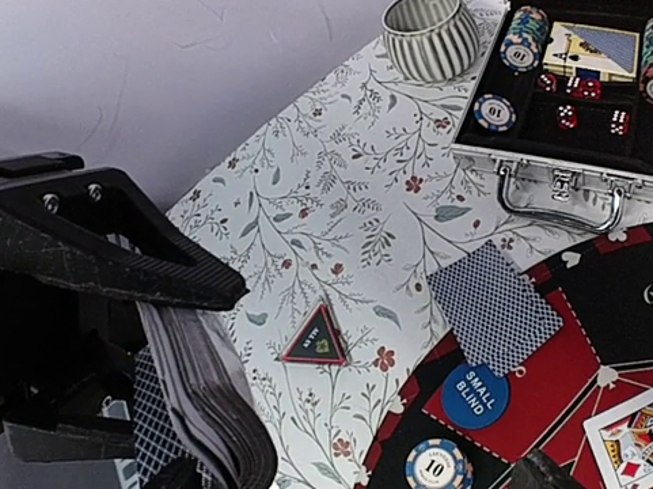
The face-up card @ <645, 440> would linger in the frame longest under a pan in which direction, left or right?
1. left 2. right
2. right

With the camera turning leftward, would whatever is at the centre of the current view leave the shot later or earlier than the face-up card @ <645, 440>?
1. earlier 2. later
2. later

